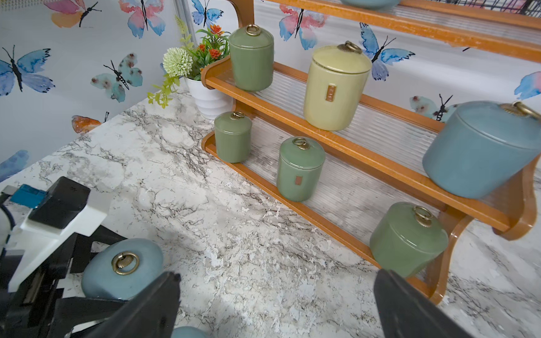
depth from camera for the spot at pixel [36, 203]
[cm] Just the number.
18.1
am i right that the spot at pixel [108, 303] is further from camera than the spot at pixel [387, 264]
no
Give the depth of the spot at pixel [65, 225] relative to the camera. [cm] Just the number.
19.0
